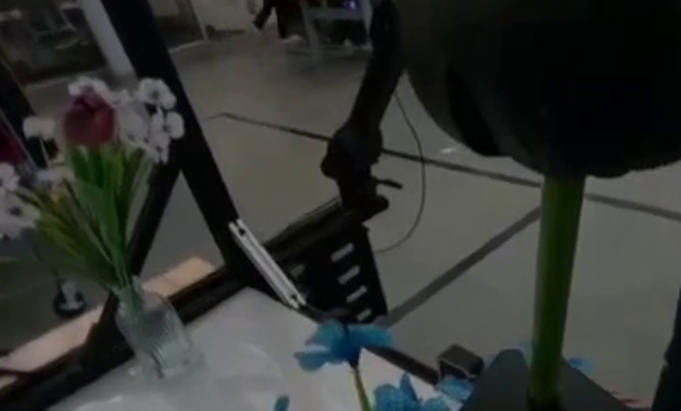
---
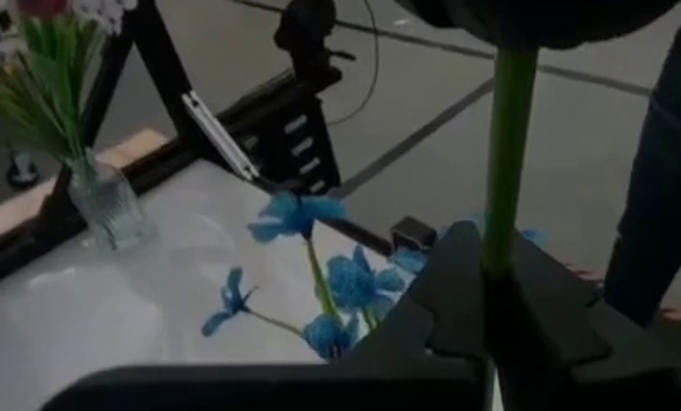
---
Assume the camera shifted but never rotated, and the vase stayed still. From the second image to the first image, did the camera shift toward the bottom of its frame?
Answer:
no
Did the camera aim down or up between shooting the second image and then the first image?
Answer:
up
